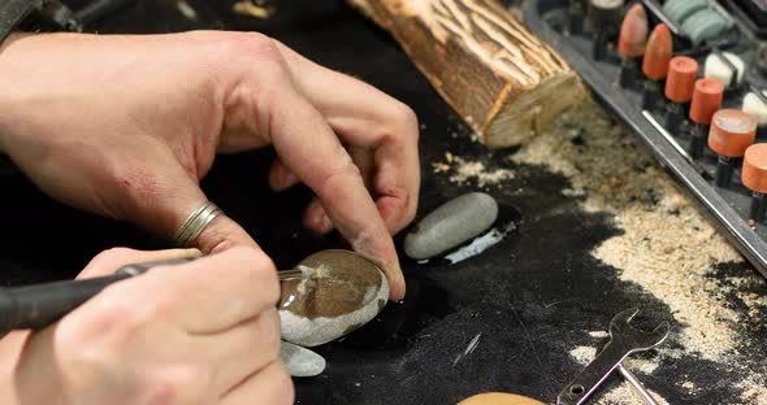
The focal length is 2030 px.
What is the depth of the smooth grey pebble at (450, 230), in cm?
77.6
